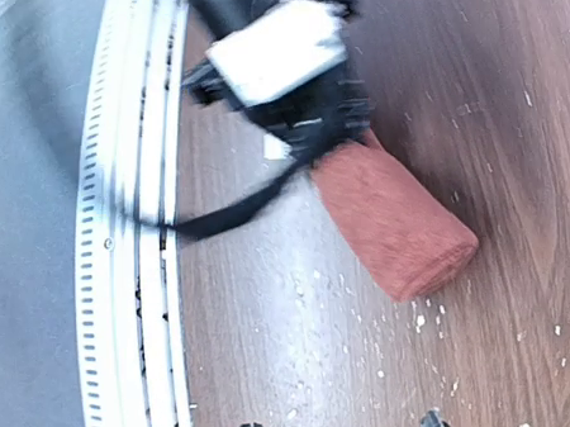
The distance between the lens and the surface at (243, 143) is 34.1 cm.
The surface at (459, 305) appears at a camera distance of 25.4 cm.
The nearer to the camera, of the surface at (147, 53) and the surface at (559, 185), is the surface at (559, 185).
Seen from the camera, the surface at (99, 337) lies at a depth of 36.0 cm.
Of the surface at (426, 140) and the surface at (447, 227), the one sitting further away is the surface at (426, 140).
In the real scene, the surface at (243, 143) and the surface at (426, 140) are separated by 14.3 cm, point to point.
